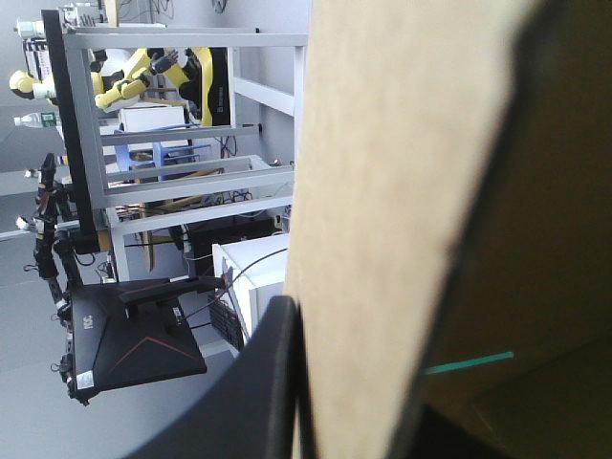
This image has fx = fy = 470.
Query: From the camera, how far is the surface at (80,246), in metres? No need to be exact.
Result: It's about 1.80 m away.
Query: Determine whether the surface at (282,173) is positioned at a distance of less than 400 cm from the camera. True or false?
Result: True.
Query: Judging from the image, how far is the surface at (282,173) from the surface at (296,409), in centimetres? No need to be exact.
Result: Just about 189 cm.
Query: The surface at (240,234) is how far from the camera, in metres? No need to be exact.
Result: Depth: 2.14 m.
